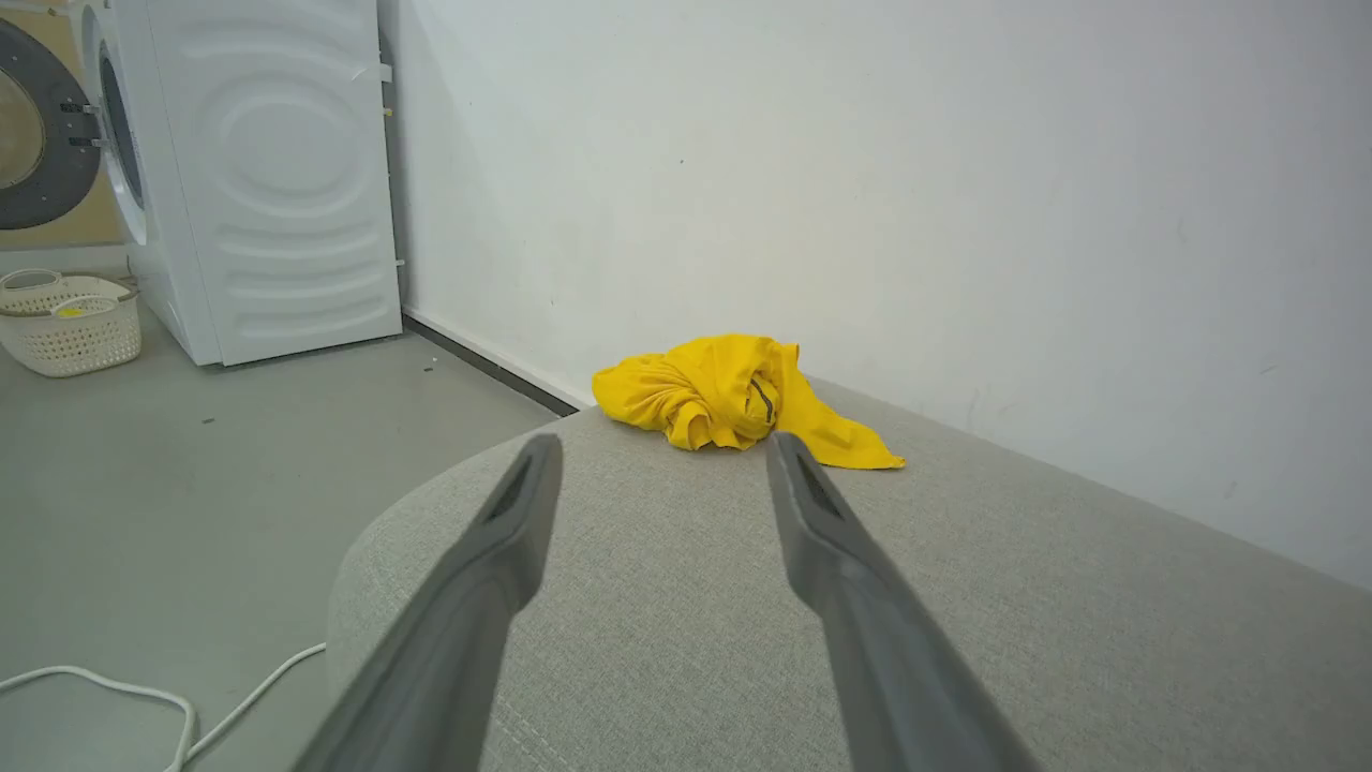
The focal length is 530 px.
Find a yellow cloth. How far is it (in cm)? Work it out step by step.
Pixel: (721, 389)
Opposite edges: (745, 448), (758, 336)
Size in the image = sqrt((758 - 745)^2 + (448 - 336)^2) = 113 px
Real size: about 9.3 cm
Distance = focal length * real size / size in the image = 530 * 9.3 / 113 = 43.6 cm
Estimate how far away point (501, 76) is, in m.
1.080
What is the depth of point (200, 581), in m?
0.712
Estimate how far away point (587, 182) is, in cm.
100.8
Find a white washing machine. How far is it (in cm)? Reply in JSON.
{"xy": [230, 84], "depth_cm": 104.1}
